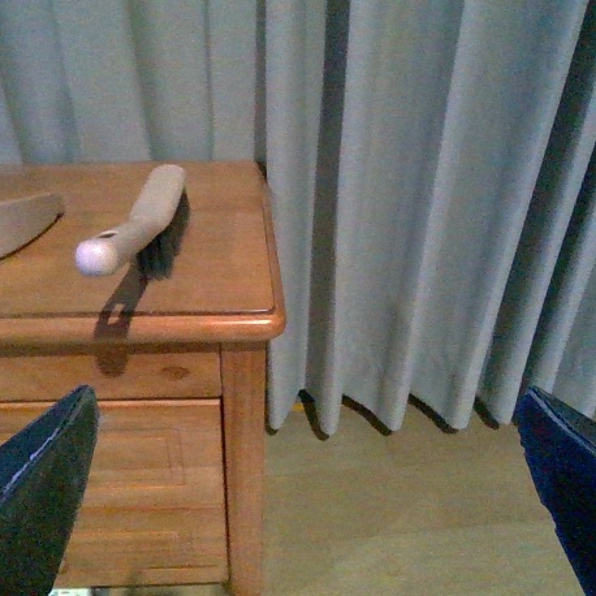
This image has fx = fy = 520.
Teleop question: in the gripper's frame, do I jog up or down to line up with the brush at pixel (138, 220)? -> Down.
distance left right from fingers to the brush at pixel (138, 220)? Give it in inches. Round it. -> Left 4in.
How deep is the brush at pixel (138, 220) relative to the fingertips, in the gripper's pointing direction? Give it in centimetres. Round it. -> About 29cm.
